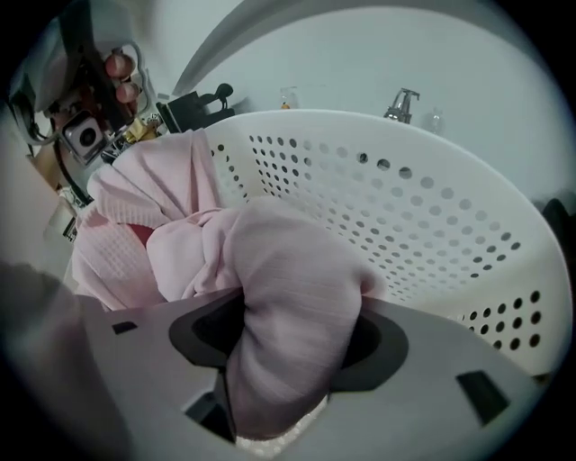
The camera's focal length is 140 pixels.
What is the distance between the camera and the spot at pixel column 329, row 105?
50.6 centimetres.
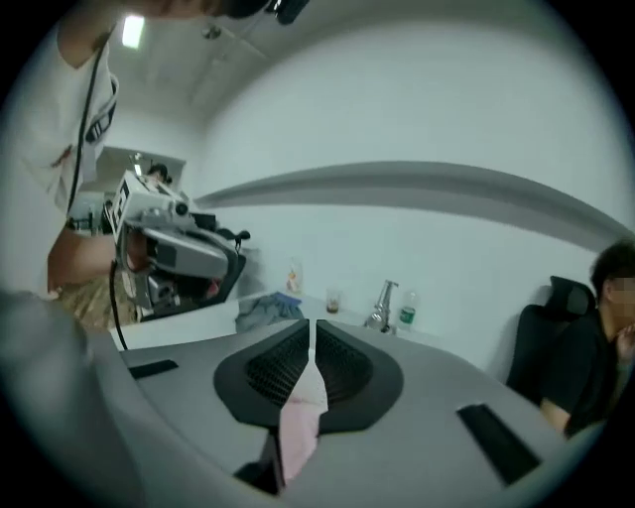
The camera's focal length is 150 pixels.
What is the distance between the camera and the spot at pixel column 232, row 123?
126.0 centimetres.
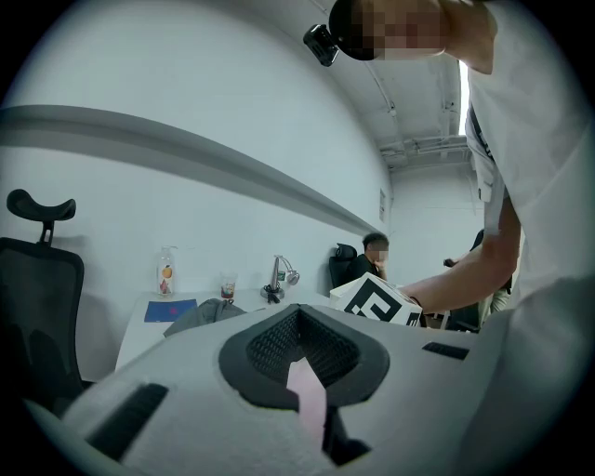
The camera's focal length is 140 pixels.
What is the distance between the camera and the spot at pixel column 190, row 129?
42.4 centimetres.
